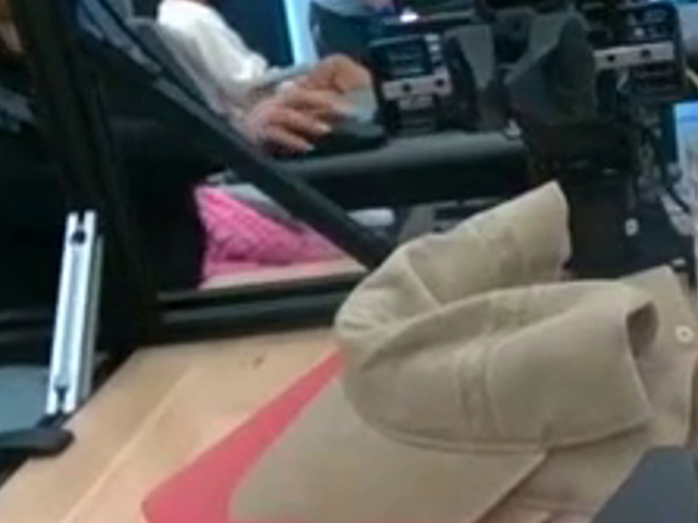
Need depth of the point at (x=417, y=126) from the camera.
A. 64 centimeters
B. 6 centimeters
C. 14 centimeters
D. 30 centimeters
A. 64 centimeters
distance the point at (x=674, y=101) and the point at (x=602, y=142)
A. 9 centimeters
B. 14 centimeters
B. 14 centimeters
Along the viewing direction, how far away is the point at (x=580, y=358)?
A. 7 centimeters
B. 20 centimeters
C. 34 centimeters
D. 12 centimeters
C. 34 centimeters
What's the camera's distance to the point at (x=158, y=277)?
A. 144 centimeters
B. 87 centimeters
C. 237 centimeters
B. 87 centimeters
